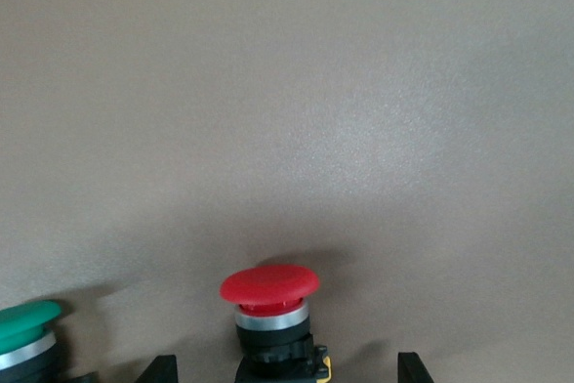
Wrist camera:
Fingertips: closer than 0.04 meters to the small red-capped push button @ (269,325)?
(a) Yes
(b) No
a
